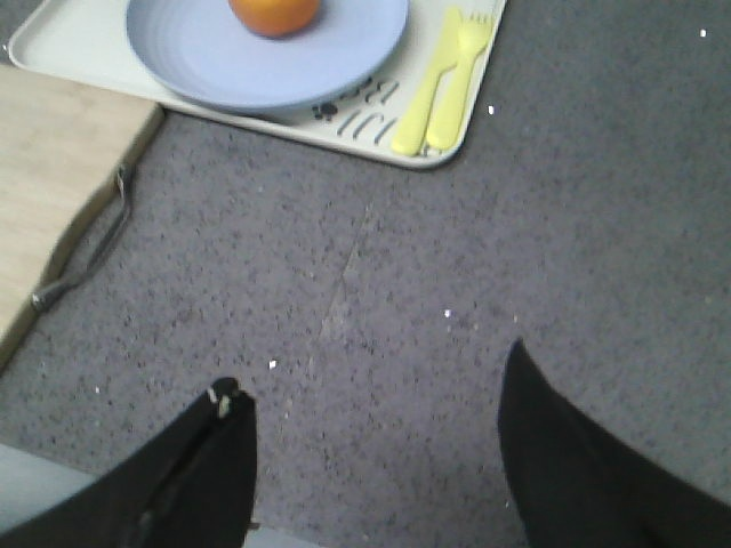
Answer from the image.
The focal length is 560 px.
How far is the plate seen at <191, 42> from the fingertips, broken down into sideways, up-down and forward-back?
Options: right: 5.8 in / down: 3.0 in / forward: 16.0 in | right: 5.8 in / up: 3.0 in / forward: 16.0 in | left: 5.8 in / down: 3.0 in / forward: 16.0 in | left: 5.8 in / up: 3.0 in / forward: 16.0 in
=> left: 5.8 in / up: 3.0 in / forward: 16.0 in
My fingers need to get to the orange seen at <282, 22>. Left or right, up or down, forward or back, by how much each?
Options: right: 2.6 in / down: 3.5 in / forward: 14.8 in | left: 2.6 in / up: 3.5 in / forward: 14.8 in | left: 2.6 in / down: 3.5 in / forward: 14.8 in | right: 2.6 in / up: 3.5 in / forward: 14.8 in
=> left: 2.6 in / up: 3.5 in / forward: 14.8 in
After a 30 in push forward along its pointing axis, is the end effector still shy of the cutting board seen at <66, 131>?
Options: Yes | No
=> No
